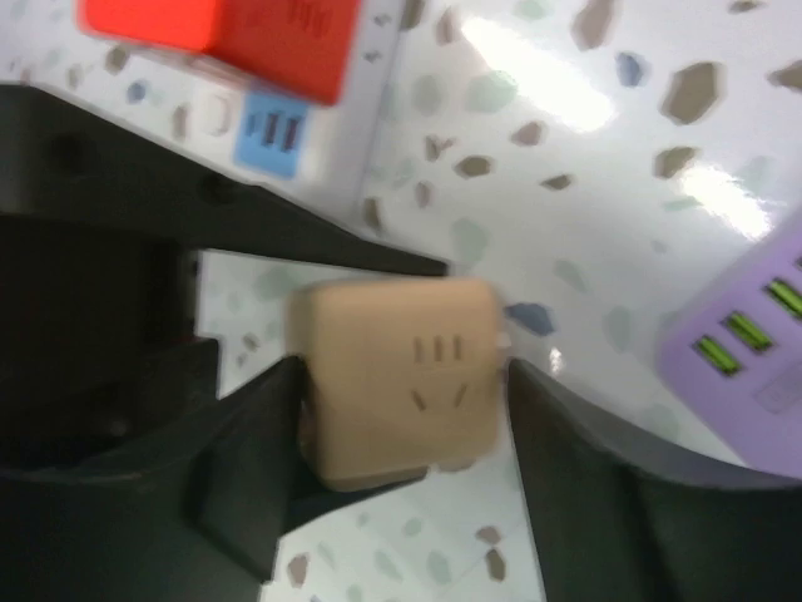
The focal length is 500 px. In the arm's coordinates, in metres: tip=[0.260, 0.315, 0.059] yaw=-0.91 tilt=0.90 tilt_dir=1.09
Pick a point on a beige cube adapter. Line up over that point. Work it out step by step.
Beige cube adapter: at (402, 358)
Where the gripper would land: (406, 367)
Error right in the picture ≈ 0.006 m
Error up in the picture ≈ 0.006 m
Picture right, in the arm's axes = (cos(yaw), sin(yaw)) = (cos(-0.91), sin(-0.91)) = (0.614, -0.790)
Picture up, in the arm's axes = (-sin(yaw), cos(yaw)) = (0.790, 0.614)
Move = error right * picture right + error up * picture up = 0.006 * (0.614, -0.790) + 0.006 * (0.790, 0.614) = (0.008, -0.001) m
Target = tip + move = (0.260, 0.315) + (0.008, -0.001) = (0.268, 0.314) m
Distance to move = sqrt(0.008^2 + (-0.001)^2) = 0.008 m
Lined up before moving (within 0.02 m)? 0.008 < 0.02, so yes
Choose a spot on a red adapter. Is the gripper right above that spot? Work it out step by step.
Red adapter: at (291, 43)
Where the gripper would land: (406, 367)
Error right in the picture ≈ -0.034 m
Error up in the picture ≈ 0.098 m
Picture right, in the arm's axes = (cos(yaw), sin(yaw)) = (cos(-0.91), sin(-0.91)) = (0.614, -0.790)
Picture up, in the arm's axes = (-sin(yaw), cos(yaw)) = (0.790, 0.614)
Move = error right * picture right + error up * picture up = -0.034 * (0.614, -0.790) + 0.098 * (0.790, 0.614) = (0.057, 0.087) m
Target = tip + move = (0.260, 0.315) + (0.057, 0.087) = (0.317, 0.402) m
Distance to move = sqrt(0.057^2 + 0.087^2) = 0.104 m
Lined up (within 0.02 m)? 0.104 >= 0.02, so no
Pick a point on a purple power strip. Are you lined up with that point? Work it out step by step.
Purple power strip: at (749, 406)
Where the gripper would land: (406, 367)
Error right in the picture ≈ 0.090 m
Error up in the picture ≈ -0.007 m
Picture right, in the arm's axes = (cos(yaw), sin(yaw)) = (cos(-0.91), sin(-0.91)) = (0.614, -0.790)
Picture up, in the arm's axes = (-sin(yaw), cos(yaw)) = (0.790, 0.614)
Move = error right * picture right + error up * picture up = 0.090 * (0.614, -0.790) + (-0.007) * (0.790, 0.614) = (0.050, -0.075) m
Target = tip + move = (0.260, 0.315) + (0.050, -0.075) = (0.310, 0.240) m
Distance to move = sqrt(0.050^2 + (-0.075)^2) = 0.090 m
Lined up (within 0.02 m)? 0.090 >= 0.02, so no
